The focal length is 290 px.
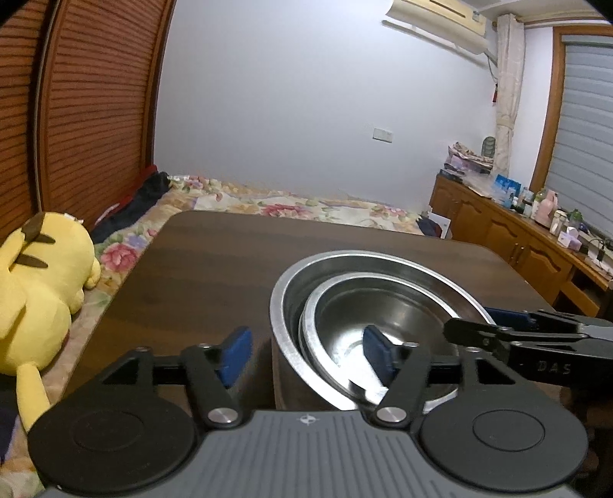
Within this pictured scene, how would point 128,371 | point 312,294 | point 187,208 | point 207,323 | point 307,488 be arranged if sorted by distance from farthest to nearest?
point 187,208 → point 207,323 → point 312,294 → point 128,371 → point 307,488

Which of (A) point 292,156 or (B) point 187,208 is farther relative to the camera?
(A) point 292,156

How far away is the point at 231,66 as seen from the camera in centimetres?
162.6

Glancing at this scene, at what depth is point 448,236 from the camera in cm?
198.5

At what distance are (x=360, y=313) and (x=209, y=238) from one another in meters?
0.25

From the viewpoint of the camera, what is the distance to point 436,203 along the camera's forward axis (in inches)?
86.73

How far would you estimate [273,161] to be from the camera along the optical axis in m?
2.03

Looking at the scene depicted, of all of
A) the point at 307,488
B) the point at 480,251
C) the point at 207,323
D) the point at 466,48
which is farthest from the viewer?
the point at 466,48

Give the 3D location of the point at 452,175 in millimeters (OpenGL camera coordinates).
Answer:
(1130, 734, -1992)

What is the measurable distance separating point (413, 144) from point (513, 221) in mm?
1071

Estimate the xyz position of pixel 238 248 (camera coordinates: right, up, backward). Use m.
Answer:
(-0.096, 0.026, -0.374)

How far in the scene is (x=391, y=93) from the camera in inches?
72.34

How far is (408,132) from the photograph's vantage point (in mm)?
2003

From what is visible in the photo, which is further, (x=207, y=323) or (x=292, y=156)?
(x=292, y=156)

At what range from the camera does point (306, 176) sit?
2.12 meters

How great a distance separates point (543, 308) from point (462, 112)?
2248 mm

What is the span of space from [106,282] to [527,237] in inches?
72.12

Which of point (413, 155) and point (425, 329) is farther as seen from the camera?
point (413, 155)

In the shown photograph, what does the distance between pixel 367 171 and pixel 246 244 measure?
197.7 cm

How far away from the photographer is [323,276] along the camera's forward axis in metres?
0.22

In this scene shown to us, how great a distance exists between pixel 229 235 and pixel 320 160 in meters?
1.84

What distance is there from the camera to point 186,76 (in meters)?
1.61

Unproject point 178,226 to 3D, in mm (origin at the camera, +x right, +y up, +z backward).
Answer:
(-200, 62, -400)
